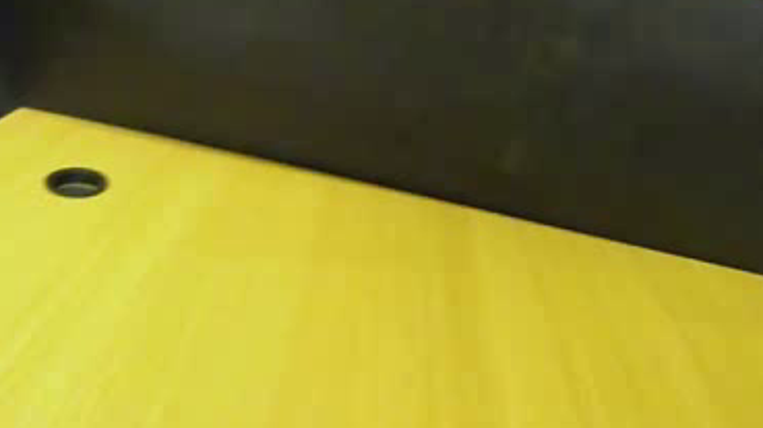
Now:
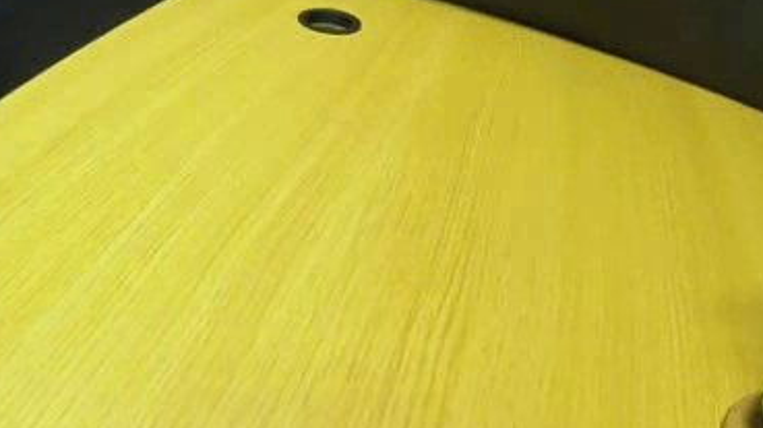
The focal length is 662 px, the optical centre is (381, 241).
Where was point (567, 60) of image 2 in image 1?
[324, 193]
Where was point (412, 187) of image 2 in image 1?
[114, 357]
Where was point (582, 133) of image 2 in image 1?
[320, 276]
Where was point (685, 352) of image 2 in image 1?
out of view
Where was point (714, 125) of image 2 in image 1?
[485, 245]
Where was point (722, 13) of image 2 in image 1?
[488, 126]
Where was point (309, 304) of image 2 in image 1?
out of view
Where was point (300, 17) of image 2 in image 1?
[47, 180]
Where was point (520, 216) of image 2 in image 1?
[226, 380]
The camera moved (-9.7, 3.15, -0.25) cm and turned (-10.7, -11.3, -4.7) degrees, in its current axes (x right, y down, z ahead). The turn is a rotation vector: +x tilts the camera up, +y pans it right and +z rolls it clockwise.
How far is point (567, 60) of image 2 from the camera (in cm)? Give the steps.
Match in image 1: (324, 193)
Lens distortion: too large to triangulate
Estimated depth ≈ 56.8 cm
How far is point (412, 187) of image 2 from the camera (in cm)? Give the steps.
Match in image 1: (114, 357)
Lens distortion: too large to triangulate
Estimated depth ≈ 37.3 cm
